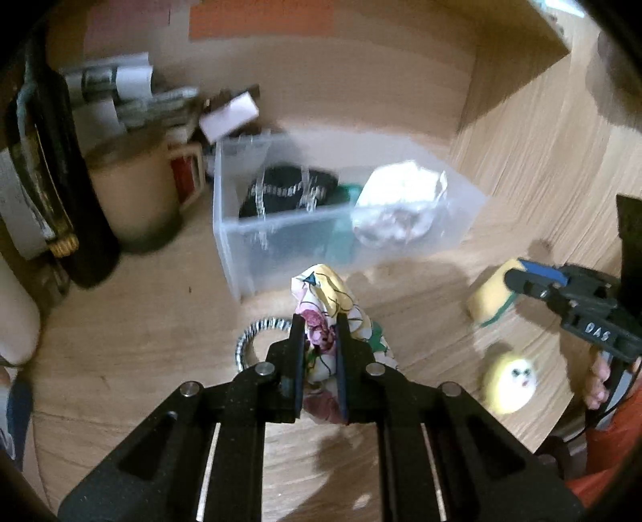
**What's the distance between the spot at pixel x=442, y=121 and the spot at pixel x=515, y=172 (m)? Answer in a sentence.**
The distance of the spot at pixel x=442, y=121 from the spot at pixel x=515, y=172 is about 0.19 m.

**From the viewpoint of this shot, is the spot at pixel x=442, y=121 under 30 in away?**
Yep.

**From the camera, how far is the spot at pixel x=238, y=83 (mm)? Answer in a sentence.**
Along the camera's viewing axis, the spot at pixel x=238, y=83 is 274 mm out.

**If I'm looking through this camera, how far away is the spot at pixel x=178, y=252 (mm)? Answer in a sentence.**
The spot at pixel x=178, y=252 appears at a camera distance of 217 mm.

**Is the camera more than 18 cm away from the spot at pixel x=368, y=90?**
Yep.

